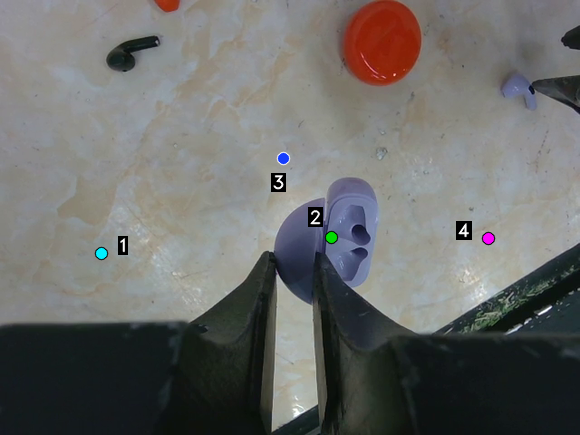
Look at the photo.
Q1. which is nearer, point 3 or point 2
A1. point 2

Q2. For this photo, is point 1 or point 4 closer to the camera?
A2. point 1

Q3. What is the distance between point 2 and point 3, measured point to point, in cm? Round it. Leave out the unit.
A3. 12

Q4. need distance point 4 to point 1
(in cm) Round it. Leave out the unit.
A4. 29

